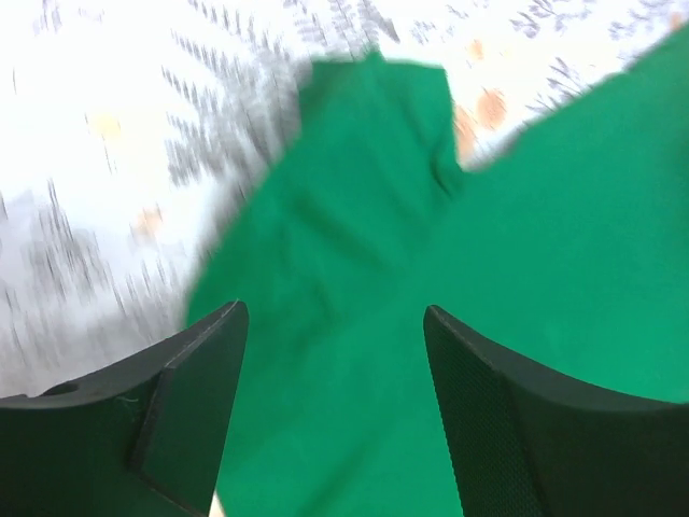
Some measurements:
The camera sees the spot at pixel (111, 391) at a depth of 72 millimeters.
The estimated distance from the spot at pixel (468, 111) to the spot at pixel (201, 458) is 251 millimeters.
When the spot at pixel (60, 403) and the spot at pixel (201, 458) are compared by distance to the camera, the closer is the spot at pixel (60, 403).
